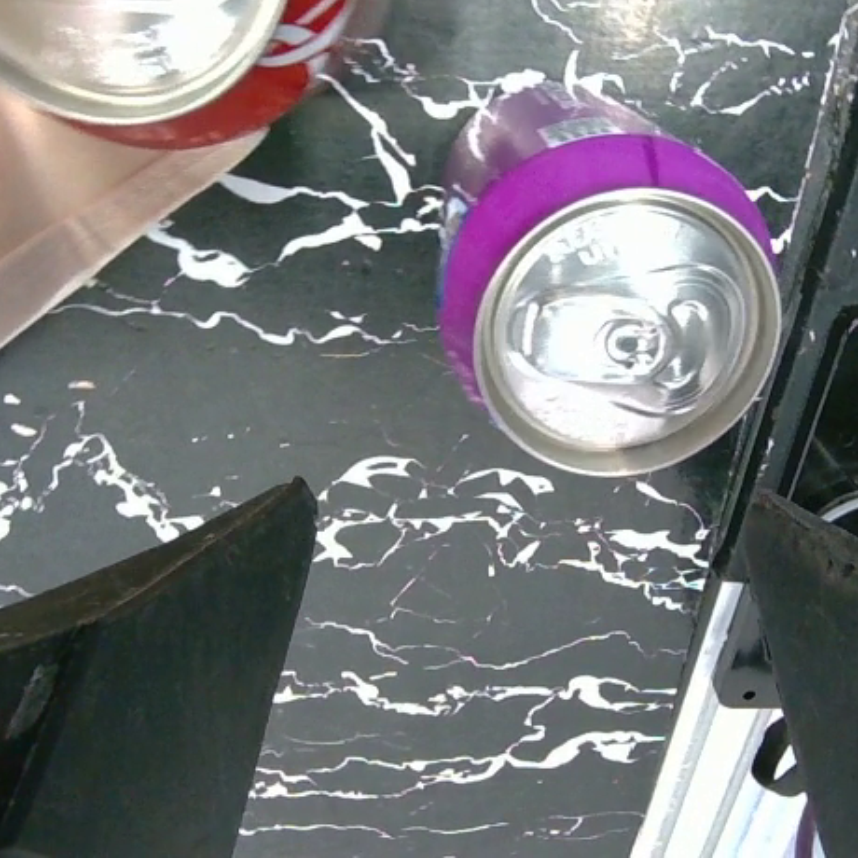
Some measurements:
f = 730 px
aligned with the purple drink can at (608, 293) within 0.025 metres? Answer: nope
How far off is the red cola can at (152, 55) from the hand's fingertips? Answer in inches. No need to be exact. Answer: About 4 inches from the red cola can at (152, 55).
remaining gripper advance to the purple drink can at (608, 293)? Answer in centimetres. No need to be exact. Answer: Roughly 1 centimetre.
